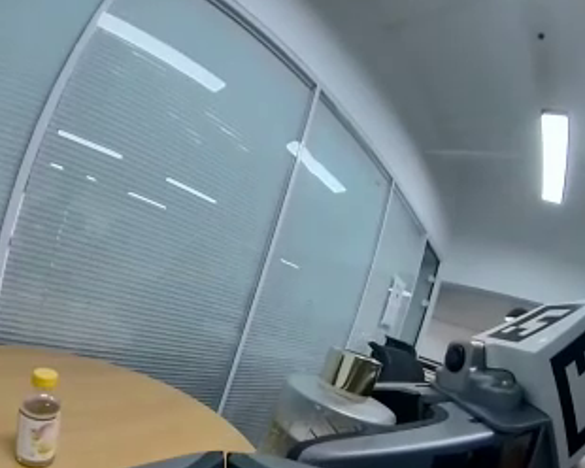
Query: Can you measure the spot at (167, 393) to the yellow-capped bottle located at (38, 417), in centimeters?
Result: Around 53.7 cm.
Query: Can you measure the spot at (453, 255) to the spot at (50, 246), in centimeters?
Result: Around 421.8 cm.
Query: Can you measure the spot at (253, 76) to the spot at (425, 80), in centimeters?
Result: Around 190.9 cm.
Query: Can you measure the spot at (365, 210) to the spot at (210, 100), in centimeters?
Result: Around 133.1 cm.
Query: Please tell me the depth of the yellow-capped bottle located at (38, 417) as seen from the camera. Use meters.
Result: About 0.252 m.
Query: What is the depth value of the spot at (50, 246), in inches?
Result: About 28.9 in.
